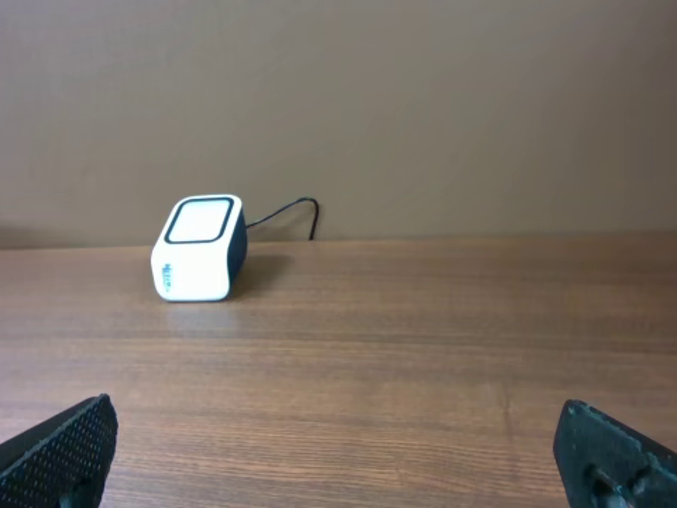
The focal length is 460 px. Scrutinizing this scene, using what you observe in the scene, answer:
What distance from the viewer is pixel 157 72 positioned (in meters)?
0.578

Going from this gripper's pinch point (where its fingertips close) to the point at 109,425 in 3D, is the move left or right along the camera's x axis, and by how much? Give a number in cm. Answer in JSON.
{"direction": "left", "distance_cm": 4.6}

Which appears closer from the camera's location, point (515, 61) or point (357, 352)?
point (357, 352)

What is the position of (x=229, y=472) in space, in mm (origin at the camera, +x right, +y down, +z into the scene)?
(-74, 148, 310)

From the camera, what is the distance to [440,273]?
53.1 cm

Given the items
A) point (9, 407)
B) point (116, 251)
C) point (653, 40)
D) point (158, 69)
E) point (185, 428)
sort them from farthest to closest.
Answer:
point (116, 251) → point (158, 69) → point (653, 40) → point (9, 407) → point (185, 428)

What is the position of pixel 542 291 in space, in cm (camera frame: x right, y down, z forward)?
(21.2, 3.9, 47.7)

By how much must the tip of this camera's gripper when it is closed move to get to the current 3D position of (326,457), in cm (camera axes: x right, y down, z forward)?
(-0.7, 10.5, 21.8)

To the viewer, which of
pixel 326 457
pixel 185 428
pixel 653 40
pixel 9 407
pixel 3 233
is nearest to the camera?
pixel 326 457

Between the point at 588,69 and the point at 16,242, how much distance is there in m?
0.852

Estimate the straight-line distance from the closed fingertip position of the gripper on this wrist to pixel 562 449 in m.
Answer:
0.046

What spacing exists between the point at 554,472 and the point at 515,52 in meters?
0.435

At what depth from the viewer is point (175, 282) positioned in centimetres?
51.1

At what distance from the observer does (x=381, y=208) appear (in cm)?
62.2

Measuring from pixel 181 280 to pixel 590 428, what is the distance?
47.9cm

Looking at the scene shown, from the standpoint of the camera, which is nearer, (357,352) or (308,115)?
(357,352)

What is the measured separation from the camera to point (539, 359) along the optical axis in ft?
1.255

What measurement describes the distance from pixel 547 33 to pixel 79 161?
0.631 m

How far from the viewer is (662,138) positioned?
535 mm

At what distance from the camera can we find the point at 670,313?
0.422 metres

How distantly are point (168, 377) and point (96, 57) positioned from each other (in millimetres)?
432

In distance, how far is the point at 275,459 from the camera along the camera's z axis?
31.6 cm

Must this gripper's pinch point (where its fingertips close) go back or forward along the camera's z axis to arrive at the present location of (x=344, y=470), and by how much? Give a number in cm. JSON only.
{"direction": "forward", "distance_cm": 20.7}

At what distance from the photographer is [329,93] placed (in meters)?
0.563

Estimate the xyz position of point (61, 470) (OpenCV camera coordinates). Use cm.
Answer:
(-4.7, 3.7, 7.6)

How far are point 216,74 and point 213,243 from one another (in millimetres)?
222

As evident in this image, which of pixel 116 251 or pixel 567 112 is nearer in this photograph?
pixel 567 112
